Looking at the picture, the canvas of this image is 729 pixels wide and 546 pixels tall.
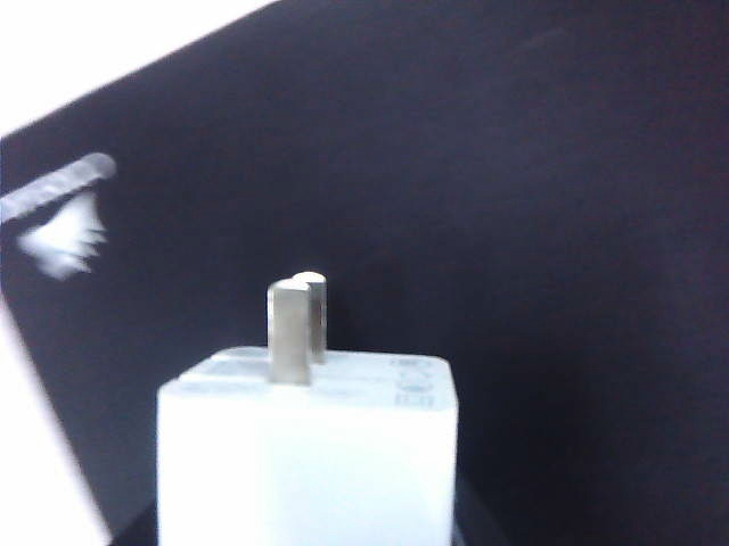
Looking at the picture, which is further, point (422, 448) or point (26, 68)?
point (26, 68)

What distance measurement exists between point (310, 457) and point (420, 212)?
56 millimetres

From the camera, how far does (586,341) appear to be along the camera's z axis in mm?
108

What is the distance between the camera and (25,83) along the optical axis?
12.5 cm

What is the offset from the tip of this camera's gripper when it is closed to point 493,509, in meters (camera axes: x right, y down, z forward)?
(0.036, 0.016, 0.020)

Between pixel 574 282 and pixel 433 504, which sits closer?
pixel 433 504

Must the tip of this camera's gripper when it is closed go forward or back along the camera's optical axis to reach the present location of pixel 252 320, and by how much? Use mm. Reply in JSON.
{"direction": "forward", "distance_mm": 25}

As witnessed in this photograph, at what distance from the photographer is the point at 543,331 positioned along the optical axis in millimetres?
109

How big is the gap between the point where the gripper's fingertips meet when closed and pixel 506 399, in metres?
0.043

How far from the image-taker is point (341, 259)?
115mm

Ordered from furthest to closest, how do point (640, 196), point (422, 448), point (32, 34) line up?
point (32, 34) > point (640, 196) > point (422, 448)

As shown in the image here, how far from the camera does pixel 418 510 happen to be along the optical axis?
76 mm

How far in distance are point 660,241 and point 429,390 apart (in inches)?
2.29

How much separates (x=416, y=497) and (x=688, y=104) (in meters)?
0.087

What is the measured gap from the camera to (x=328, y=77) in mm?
110

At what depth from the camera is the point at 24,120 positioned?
0.126 metres

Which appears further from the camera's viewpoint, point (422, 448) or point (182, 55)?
point (182, 55)

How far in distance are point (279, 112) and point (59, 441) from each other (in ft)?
0.337

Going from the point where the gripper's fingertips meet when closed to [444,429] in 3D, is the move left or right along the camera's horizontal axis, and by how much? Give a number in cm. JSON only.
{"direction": "right", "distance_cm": 1.9}

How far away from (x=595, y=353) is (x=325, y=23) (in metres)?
0.089

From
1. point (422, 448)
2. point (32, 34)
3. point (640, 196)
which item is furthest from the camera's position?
point (32, 34)

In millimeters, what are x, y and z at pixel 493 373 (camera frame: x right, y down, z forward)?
(27, 22, 112)

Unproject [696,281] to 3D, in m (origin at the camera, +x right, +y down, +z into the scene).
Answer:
(0.064, 0.002, 0.103)

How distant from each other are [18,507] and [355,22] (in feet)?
0.506

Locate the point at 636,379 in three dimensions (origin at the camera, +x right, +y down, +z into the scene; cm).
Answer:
(5.5, 2.2, 10.7)

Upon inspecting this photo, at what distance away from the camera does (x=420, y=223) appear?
0.111 metres

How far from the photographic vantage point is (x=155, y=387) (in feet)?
0.416
